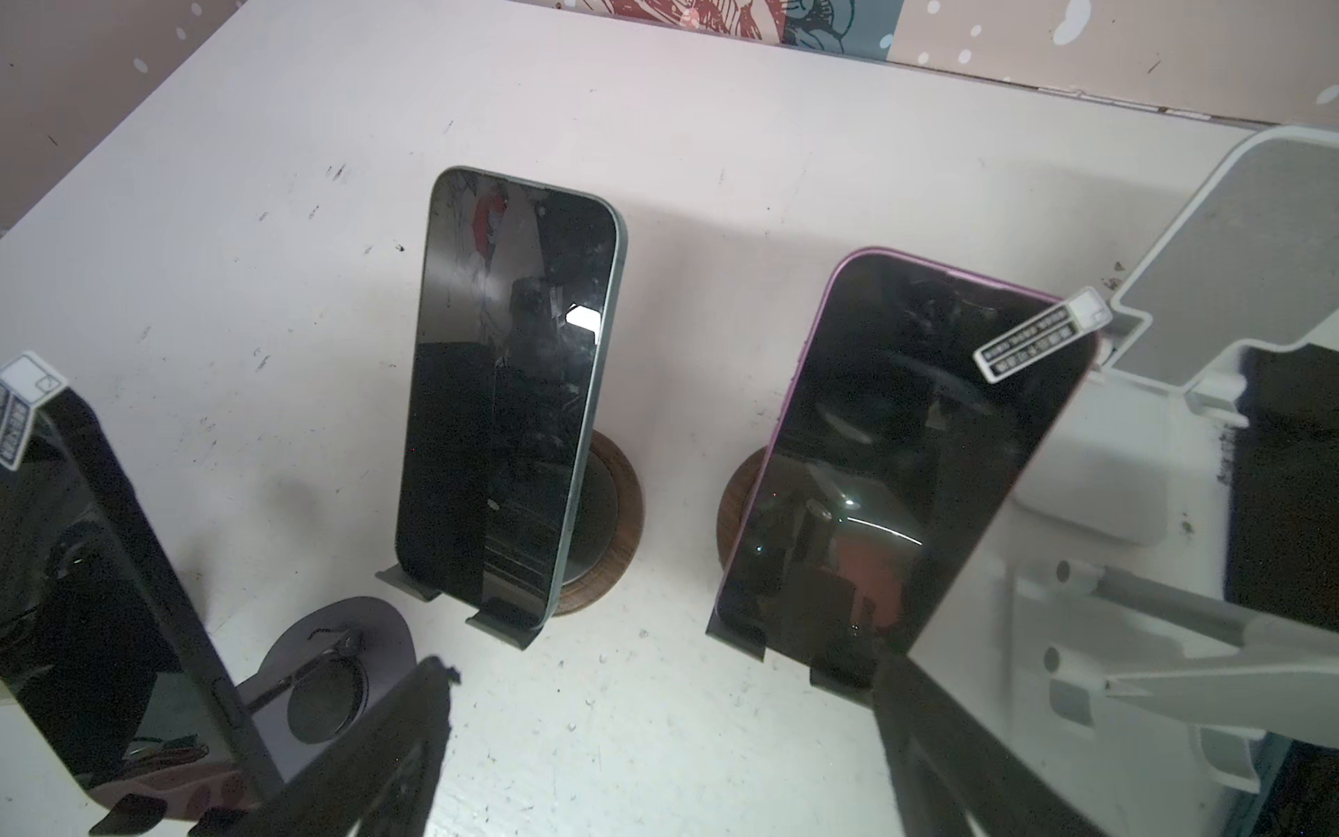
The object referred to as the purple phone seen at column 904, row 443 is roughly 14.9 cm long.
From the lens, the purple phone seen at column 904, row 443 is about 14.5 cm away.
